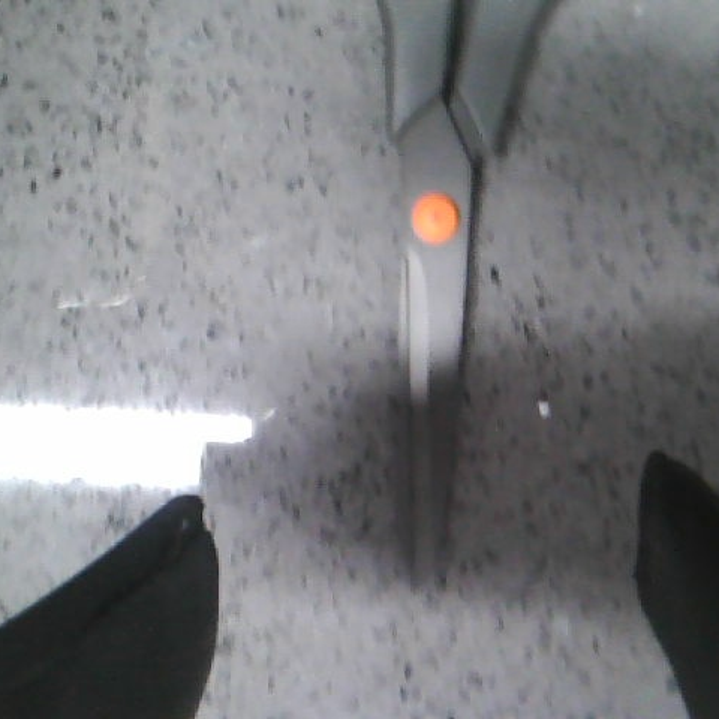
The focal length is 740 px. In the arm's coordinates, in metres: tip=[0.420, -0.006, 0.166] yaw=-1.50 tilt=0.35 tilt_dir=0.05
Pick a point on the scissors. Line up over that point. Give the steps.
Scissors: at (457, 53)
Spot straight below the gripper: (433, 483)
Offset right in the image ≈ 0.008 m
Offset up in the image ≈ 0.094 m
Image right, in the arm's axes = (cos(yaw), sin(yaw)) = (cos(-1.50), sin(-1.50)) = (0.071, -0.997)
Image up, in the arm's axes = (-sin(yaw), cos(yaw)) = (0.997, 0.071)
Move = offset right × image right + offset up × image up = 0.008 × (0.071, -0.997) + 0.094 × (0.997, 0.071) = (0.094, -0.001) m
Target = tip + move = (0.420, -0.006) + (0.094, -0.001) = (0.514, -0.007) m
Distance to move = √(0.094² + (-0.001)²) = 0.094 m
Lined up before moving (within 0.02 m)? 0.094 ≥ 0.02, so no
